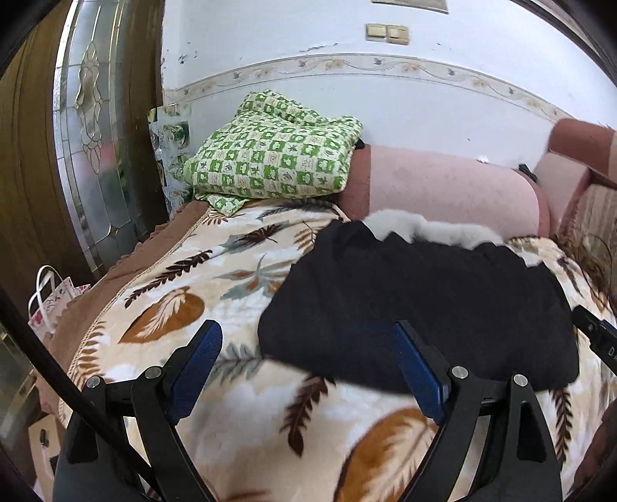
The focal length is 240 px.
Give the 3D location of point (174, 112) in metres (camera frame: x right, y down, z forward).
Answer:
(-0.555, -0.606, 0.743)

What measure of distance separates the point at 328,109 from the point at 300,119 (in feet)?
0.454

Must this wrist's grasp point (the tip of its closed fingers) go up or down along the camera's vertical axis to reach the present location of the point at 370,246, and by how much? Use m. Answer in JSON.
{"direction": "up", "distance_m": 0.051}

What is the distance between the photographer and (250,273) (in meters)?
0.435

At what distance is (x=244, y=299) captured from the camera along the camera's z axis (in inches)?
14.63

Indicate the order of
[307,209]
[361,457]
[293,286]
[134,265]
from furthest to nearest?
[307,209] → [134,265] → [293,286] → [361,457]

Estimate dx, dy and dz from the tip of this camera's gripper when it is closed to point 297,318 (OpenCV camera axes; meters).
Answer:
(-0.011, 0.030, 0.117)

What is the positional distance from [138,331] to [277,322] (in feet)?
0.806

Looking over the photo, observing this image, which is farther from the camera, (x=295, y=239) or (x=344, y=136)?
(x=344, y=136)

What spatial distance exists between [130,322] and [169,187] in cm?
74.6

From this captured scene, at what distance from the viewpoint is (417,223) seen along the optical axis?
1.455ft

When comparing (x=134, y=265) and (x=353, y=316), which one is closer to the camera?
(x=353, y=316)

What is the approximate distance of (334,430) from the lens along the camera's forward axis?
0.193 meters

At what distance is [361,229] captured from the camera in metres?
0.351

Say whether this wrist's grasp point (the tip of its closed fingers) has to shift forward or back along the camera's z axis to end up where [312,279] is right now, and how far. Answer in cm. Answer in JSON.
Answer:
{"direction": "forward", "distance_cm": 14.7}

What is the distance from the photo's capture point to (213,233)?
595mm

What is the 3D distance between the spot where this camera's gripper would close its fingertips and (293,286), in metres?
0.157

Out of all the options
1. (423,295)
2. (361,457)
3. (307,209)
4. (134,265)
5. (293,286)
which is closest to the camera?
(361,457)

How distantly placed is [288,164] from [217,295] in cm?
37.7

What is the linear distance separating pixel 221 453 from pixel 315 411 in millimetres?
110

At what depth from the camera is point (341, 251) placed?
0.307 m

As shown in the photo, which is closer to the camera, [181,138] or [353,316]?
[353,316]

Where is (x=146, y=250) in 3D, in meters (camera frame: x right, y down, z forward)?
(-0.419, -0.021, 0.516)

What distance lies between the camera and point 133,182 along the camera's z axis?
0.793 m

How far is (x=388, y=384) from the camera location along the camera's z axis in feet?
0.714

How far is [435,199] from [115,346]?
2.619ft

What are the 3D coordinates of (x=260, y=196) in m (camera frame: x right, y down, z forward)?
(-0.135, -0.178, 0.661)
